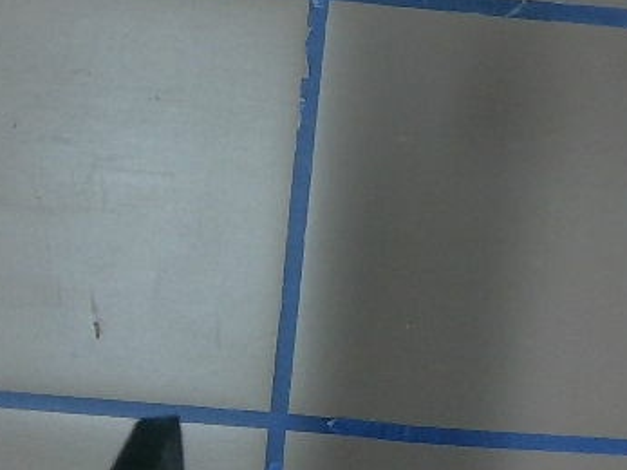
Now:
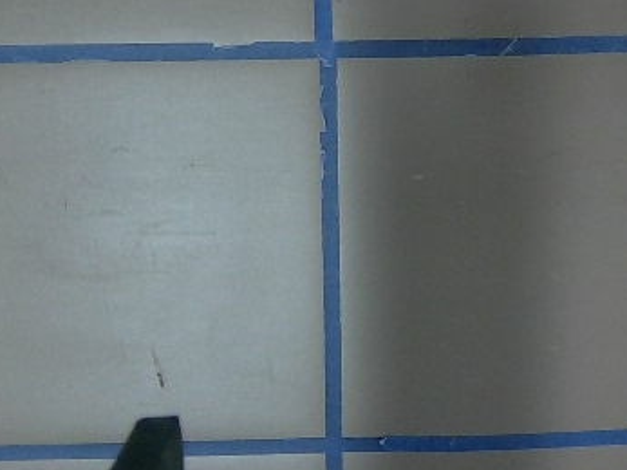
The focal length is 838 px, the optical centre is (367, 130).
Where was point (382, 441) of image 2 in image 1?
[330, 423]
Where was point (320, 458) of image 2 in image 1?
[262, 434]
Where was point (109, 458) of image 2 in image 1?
[31, 409]
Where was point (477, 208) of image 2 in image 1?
[462, 181]
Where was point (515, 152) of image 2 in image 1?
[510, 124]
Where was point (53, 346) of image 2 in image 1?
out of view
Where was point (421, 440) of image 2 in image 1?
[374, 426]
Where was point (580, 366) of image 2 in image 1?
[553, 364]
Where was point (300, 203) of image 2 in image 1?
[271, 153]
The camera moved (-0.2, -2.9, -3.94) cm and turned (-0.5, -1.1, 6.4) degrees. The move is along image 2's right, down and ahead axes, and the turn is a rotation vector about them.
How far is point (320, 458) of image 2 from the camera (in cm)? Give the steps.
Match in image 1: (262, 434)
Lens distortion: small
Without the rotation = (262, 434) rotated by (0.5, 1.1, -6.4) degrees = (313, 434)
Shift in y = 434 - 458 = -24 px
Pixels from centre = 434 - 130 = 304 px
Depth = (focal length × move down - pixels from centre × move ahead) / shift = (838 × (-2.9) - 304 × (-3.94)) / (-24) = (-2430.2 - (-1197.76)) / (-24) = -1232.44 / (-24) = 51.4 cm
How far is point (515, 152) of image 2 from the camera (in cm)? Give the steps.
Match in image 1: (510, 124)
Lens distortion: small
Without the rotation = (510, 124) rotated by (0.5, 1.1, -6.4) degrees = (525, 100)
Shift in y = 100 - 152 = -52 px
Pixels from centre = 100 - 130 = -30 px
Depth = (focal length × move down - pixels from centre × move ahead) / shift = (838 × (-2.9) - (-30) × (-3.94)) / (-52) = (-2430.2 - 118.2) / (-52) = -2548.4 / (-52) = 49.0 cm
